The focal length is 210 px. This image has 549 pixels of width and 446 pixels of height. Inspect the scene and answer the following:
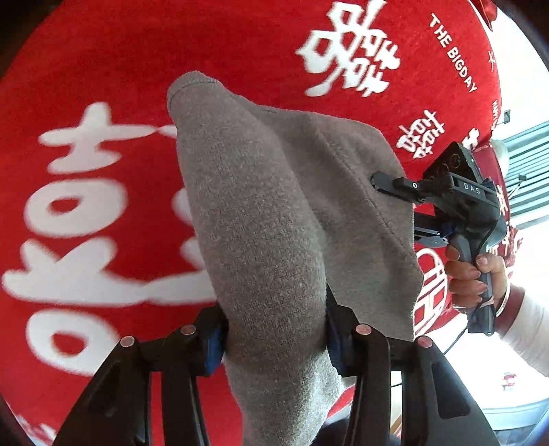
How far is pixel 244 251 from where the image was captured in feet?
0.29

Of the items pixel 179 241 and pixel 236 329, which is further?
pixel 179 241

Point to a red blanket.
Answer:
[102, 61]

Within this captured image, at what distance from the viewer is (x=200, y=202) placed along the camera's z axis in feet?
0.31

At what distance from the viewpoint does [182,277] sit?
0.19 m

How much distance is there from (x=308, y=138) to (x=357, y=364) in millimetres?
157

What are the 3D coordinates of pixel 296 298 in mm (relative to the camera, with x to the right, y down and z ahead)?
(10, 28, 86)

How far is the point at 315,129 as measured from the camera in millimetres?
156

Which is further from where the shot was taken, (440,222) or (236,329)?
(440,222)

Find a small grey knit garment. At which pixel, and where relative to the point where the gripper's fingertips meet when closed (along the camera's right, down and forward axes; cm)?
(274, 213), offset (0.1, -4.3, -3.9)

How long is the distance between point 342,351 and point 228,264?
0.195ft

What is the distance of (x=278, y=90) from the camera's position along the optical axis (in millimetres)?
242

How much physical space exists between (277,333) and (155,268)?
5.87 inches

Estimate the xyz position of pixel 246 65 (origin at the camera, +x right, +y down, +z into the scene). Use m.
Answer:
(-0.033, -0.206, 0.200)

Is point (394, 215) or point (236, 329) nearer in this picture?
point (236, 329)

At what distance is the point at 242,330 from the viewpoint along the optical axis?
0.09m

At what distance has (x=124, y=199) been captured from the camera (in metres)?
0.17

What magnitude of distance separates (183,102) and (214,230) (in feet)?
0.28

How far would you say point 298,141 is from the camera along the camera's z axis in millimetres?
158
